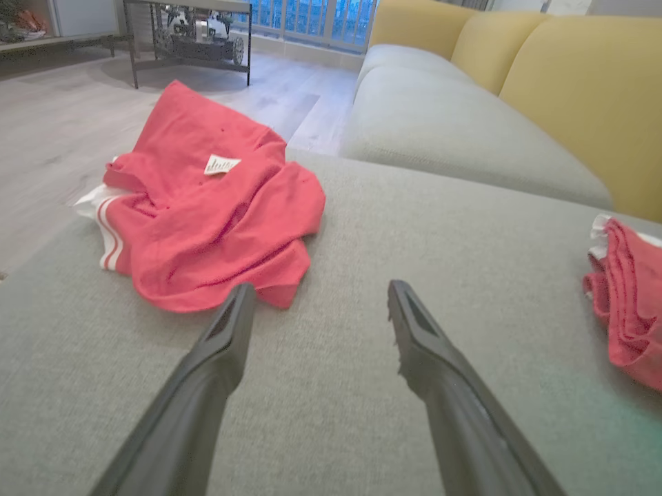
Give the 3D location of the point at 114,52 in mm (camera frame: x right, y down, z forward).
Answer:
(-1580, -1440, 2412)

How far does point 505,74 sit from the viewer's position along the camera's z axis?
1556 mm

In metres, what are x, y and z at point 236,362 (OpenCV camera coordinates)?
(-0.024, 0.029, 0.083)

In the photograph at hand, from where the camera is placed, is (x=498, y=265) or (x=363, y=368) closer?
(x=363, y=368)

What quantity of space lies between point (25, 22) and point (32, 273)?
95.92 inches

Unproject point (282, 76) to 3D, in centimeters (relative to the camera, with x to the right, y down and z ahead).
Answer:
(-38.1, -134.5, 267.4)

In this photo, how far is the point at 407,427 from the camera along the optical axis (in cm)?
18.4

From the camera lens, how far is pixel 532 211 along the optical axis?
41.4cm

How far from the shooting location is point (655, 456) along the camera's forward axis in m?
0.191

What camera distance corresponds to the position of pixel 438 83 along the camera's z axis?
1.271 metres

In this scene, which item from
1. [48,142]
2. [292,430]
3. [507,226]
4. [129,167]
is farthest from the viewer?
[48,142]

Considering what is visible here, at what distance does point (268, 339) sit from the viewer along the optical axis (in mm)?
210

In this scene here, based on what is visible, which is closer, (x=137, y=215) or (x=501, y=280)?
(x=137, y=215)

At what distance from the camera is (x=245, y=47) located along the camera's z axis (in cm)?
279.7

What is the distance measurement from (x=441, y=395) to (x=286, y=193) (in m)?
0.232

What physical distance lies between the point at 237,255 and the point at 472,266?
0.199 meters

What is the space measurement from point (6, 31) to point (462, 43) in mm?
2672

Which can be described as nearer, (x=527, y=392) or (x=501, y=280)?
(x=527, y=392)

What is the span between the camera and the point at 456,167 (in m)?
0.667

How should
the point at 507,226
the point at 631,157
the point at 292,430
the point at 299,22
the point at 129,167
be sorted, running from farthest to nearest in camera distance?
1. the point at 299,22
2. the point at 631,157
3. the point at 507,226
4. the point at 129,167
5. the point at 292,430

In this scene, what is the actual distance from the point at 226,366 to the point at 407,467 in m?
0.141

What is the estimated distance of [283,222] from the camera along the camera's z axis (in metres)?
0.258

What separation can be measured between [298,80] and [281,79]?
0.479 feet
